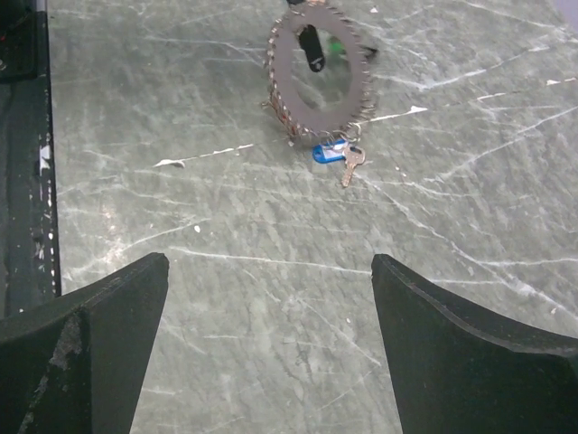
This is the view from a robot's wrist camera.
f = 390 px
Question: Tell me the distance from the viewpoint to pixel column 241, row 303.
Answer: 36.5 cm

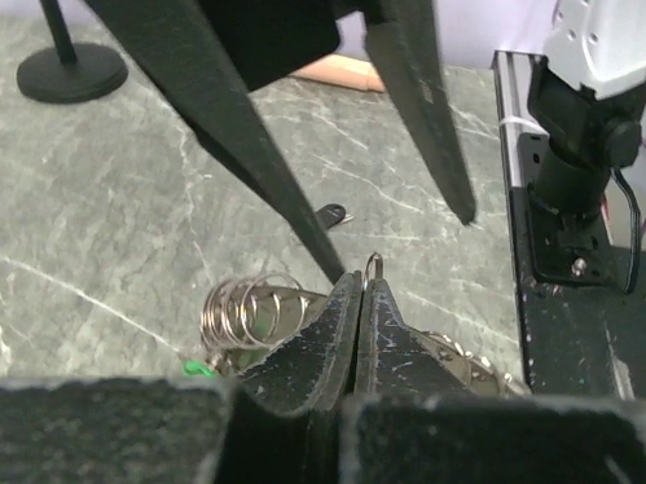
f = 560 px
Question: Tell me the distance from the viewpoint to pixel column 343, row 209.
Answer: 50.0 cm

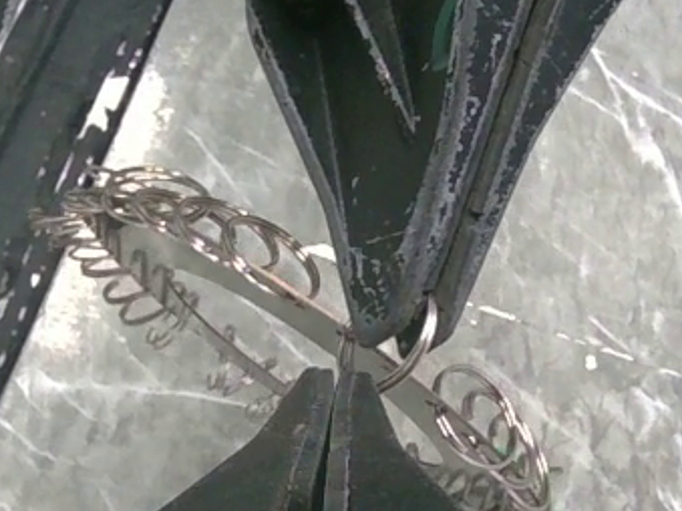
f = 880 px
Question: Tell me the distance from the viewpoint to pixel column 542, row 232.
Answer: 44.0 cm

